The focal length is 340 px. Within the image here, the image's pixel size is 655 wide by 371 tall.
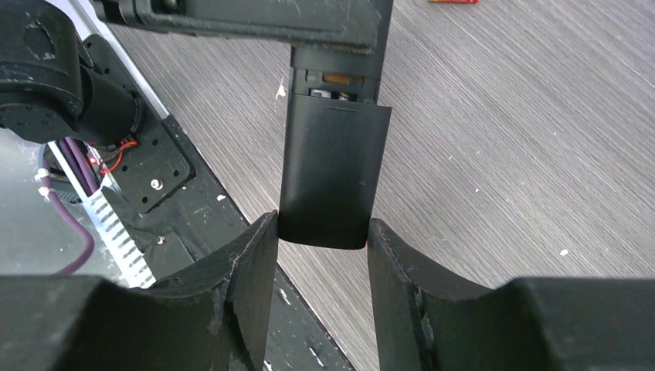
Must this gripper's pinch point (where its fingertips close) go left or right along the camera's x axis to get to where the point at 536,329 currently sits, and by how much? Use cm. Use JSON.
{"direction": "right", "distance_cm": 2.5}

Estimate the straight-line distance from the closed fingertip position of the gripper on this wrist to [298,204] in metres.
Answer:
0.019

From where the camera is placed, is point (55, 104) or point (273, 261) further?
point (55, 104)

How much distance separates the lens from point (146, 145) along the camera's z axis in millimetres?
325

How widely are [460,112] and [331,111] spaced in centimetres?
20.2

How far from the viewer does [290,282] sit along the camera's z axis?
0.294 metres

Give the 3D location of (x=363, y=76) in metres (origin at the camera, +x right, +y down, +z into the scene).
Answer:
(0.013, -0.042, 0.128)

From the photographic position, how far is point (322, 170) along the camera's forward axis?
131mm

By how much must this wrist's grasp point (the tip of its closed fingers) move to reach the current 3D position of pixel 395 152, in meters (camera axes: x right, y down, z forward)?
(0.061, -0.047, 0.144)

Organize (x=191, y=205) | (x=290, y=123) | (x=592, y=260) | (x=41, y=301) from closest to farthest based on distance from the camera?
1. (x=41, y=301)
2. (x=290, y=123)
3. (x=592, y=260)
4. (x=191, y=205)

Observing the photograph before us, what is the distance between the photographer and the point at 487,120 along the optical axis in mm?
284

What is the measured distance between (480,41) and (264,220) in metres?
0.266

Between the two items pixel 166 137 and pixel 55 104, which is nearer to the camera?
pixel 55 104

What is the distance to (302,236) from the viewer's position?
14.1 centimetres

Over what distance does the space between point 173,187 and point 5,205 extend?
19.9 centimetres

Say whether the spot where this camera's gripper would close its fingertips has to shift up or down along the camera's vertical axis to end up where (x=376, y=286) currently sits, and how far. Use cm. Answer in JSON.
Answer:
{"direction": "down", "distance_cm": 1.9}

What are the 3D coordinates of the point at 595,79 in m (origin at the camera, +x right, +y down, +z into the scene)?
(0.220, -0.089, 0.274)

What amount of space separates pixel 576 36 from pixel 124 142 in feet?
1.372

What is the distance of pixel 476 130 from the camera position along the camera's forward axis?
284 millimetres

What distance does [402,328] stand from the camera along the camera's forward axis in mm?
79

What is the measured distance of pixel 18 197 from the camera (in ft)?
1.140

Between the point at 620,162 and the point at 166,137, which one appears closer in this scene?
the point at 620,162

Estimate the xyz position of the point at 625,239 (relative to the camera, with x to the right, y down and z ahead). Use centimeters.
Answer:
(22.9, 4.1, 25.5)

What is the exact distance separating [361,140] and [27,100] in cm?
22.7

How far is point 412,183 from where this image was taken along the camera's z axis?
287 mm

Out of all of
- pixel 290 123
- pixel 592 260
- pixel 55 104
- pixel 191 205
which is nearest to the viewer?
pixel 290 123

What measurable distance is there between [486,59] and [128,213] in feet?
1.188
